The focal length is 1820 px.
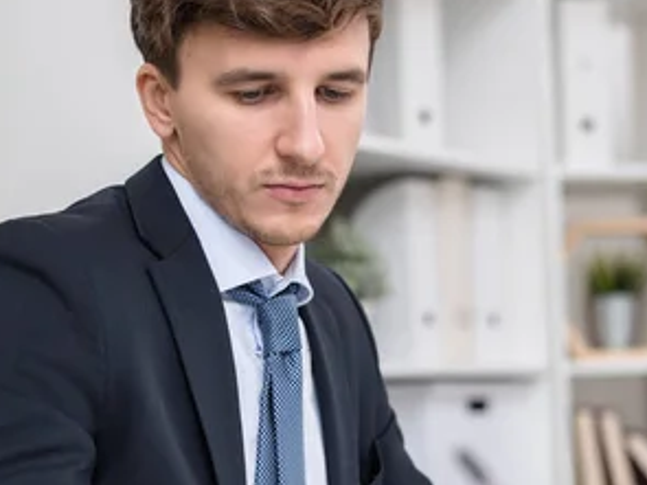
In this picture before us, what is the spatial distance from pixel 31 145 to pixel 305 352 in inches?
52.5

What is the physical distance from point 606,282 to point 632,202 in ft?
1.06

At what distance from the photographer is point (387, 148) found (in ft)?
9.99

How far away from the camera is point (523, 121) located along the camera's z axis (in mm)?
3491

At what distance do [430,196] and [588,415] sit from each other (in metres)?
0.60

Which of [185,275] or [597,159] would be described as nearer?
[185,275]

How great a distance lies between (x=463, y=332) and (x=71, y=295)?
200cm

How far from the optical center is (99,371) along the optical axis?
1.35 metres

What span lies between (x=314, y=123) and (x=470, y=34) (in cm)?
214

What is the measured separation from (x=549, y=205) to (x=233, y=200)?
6.64ft

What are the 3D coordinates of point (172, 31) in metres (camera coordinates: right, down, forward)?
(-0.12, -0.17, 1.51)

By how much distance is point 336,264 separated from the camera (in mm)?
3138

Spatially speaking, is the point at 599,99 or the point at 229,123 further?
the point at 599,99

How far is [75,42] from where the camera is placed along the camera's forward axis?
2.83 meters

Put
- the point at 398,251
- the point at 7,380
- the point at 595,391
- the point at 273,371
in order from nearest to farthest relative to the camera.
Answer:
the point at 7,380
the point at 273,371
the point at 398,251
the point at 595,391

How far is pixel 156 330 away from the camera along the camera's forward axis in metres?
1.42

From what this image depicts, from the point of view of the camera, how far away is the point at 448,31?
360 cm

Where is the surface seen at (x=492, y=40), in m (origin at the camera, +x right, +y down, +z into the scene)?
(0.33, -0.39, 3.55)

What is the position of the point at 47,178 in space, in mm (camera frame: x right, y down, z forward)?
(-428, -98, 2833)

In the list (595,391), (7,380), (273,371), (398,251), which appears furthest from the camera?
(595,391)

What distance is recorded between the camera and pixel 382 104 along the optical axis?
10.7ft

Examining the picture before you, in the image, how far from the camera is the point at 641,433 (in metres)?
3.75
